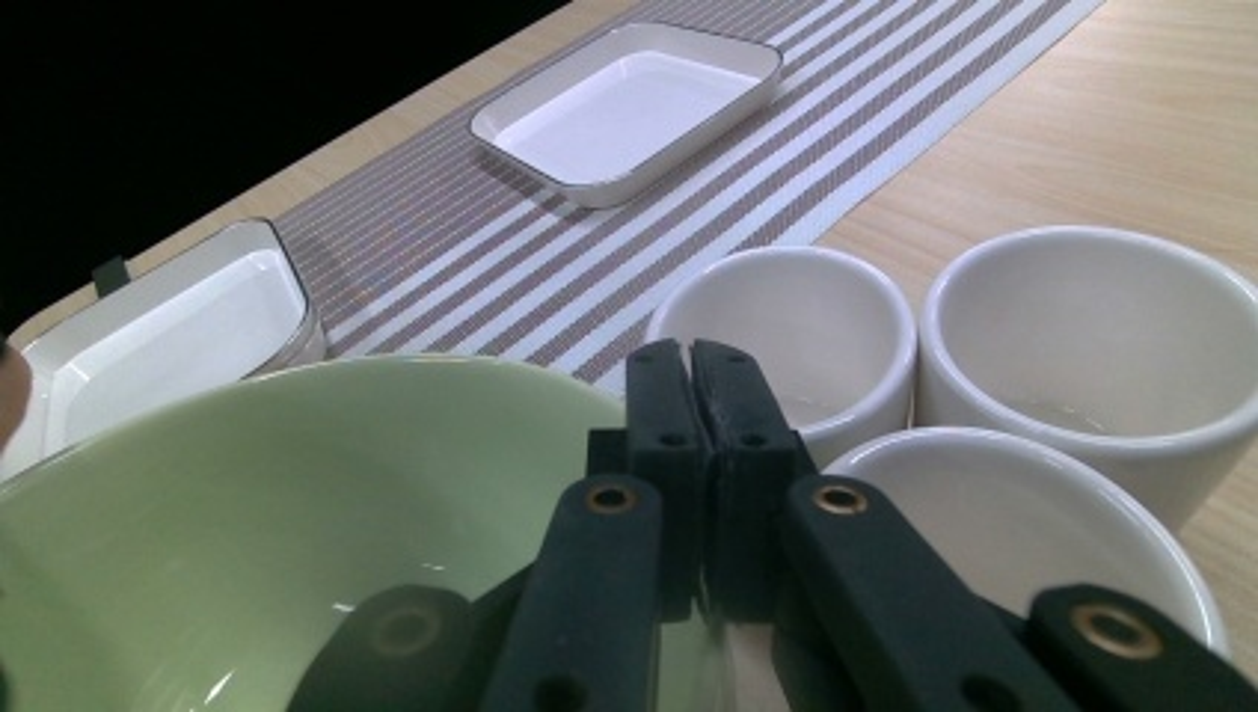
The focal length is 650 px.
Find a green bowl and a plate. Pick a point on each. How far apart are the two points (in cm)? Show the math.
Green bowl: pixel (339, 482), depth ≈ 17.3 cm
Plate: pixel (609, 117), depth ≈ 38.9 cm
Difference in the image plane ≈ 19.0 cm
Depth difference = 38.9 − 17.3 = 21.6 cm
Straight-line distance = √(difference in the image plane² + depth difference²) = √(19.0² + 21.6²) = 28.8 cm
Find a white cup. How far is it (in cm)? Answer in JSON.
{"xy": [1090, 354], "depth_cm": 16.5}
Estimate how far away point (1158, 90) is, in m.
0.278
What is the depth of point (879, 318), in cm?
15.5
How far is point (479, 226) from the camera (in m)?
0.346
